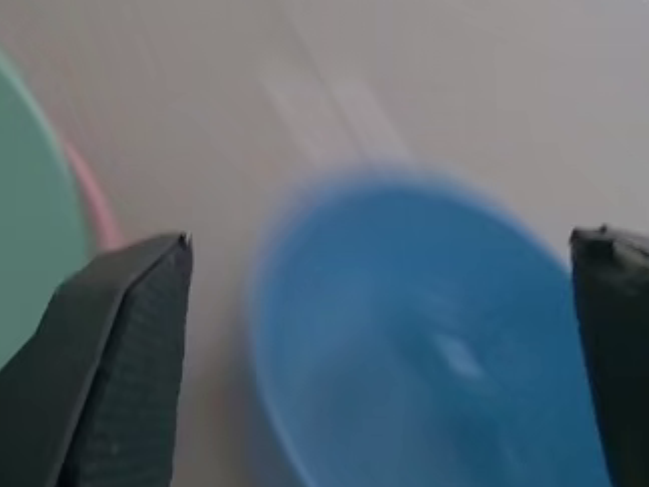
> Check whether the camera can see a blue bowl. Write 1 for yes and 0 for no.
1
